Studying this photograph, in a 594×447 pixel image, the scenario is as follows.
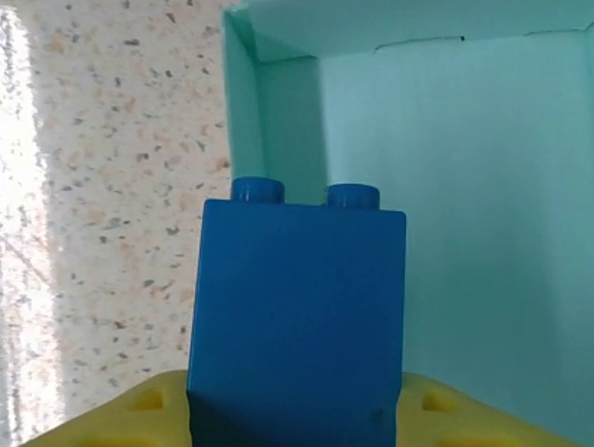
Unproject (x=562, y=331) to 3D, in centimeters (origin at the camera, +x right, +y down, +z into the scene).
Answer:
(7.8, 3.2, 16.7)

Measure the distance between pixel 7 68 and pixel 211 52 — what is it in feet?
0.209

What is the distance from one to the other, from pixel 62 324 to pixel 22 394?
0.080ft

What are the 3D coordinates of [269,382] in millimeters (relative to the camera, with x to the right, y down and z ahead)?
(-4, 23, 85)

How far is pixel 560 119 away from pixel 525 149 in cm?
1.4

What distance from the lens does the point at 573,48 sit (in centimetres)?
16.7

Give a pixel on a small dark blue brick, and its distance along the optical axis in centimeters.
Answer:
(299, 330), 8.5 centimeters

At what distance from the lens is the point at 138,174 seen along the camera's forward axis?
17.0 cm

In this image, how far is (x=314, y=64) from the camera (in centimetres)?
16.8

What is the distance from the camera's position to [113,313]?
170 millimetres

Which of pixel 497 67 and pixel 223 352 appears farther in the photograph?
pixel 497 67

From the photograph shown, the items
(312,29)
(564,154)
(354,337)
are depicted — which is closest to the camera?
(354,337)

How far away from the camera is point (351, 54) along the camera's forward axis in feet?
0.552

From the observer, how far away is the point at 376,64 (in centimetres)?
16.8

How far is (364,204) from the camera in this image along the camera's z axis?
0.090 m

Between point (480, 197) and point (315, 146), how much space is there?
0.051m

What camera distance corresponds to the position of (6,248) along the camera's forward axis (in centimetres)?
17.1
